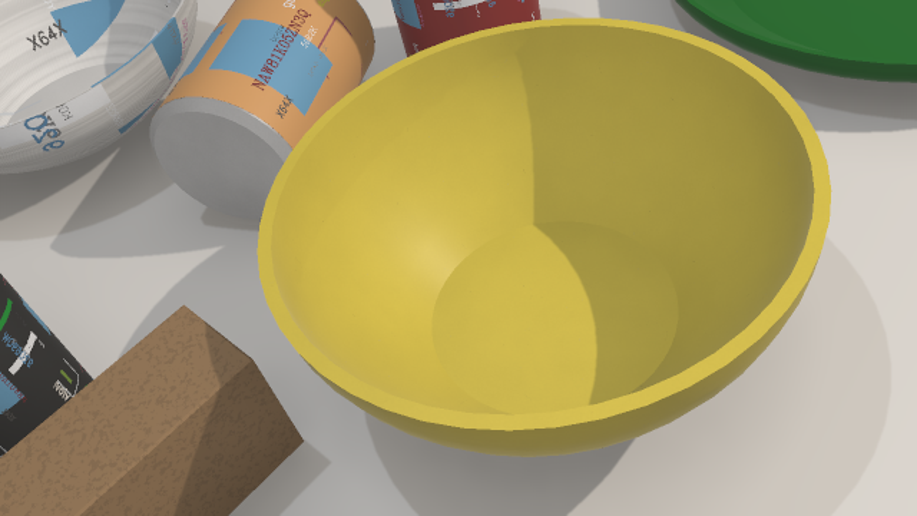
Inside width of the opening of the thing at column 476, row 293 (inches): 7.0
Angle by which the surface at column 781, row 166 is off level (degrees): 73
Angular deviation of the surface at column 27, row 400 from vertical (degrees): 0
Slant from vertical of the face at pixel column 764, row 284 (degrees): 31
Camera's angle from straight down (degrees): 43
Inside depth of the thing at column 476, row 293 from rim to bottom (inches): 2.7
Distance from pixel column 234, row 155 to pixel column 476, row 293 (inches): 4.9
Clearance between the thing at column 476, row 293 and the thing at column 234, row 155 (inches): 1.5
